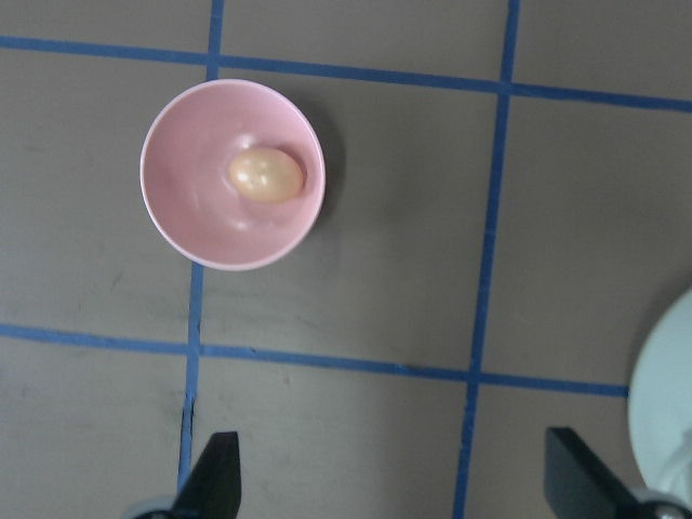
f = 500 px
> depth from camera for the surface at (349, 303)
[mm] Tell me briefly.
Estimated at 423 mm.
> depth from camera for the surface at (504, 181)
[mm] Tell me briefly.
Estimated at 413 mm.
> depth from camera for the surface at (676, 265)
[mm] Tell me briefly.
Estimated at 414 mm.
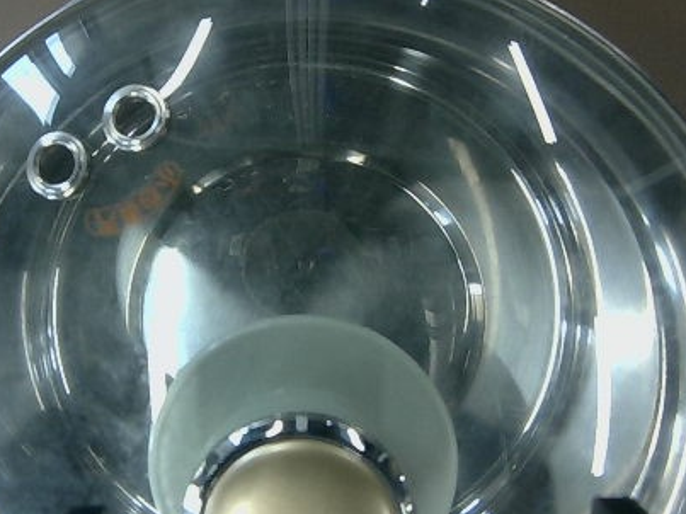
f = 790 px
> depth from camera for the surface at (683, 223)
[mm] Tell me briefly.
Estimated at 208 mm.
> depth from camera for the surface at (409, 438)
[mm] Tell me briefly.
Estimated at 169 mm.
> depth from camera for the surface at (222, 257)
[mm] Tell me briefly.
Estimated at 289 mm.
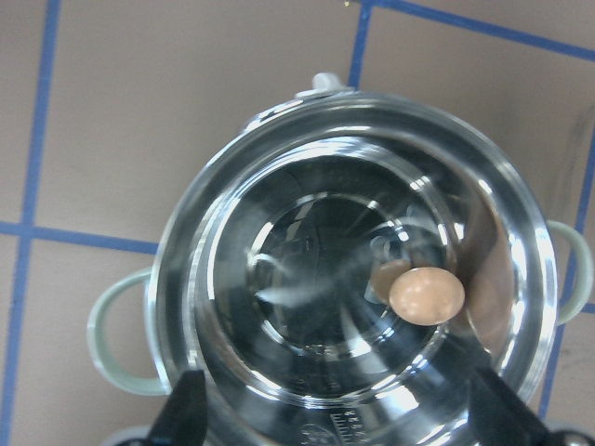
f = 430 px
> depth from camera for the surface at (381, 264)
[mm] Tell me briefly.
Estimated at 340 mm.
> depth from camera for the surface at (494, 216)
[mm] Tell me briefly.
Estimated at 264 mm.
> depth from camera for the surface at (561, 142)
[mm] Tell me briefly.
Estimated at 388 mm.
